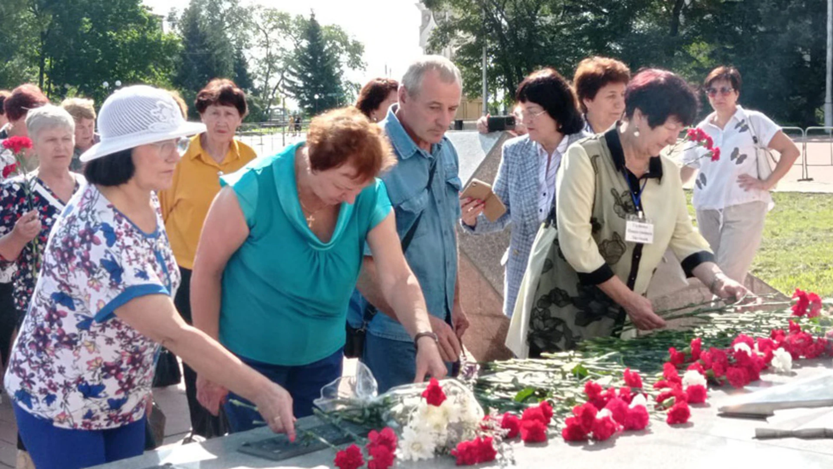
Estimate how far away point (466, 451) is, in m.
2.13
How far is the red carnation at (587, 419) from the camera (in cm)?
228.7
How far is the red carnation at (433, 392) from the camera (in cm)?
216.0
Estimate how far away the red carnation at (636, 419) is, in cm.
239.3
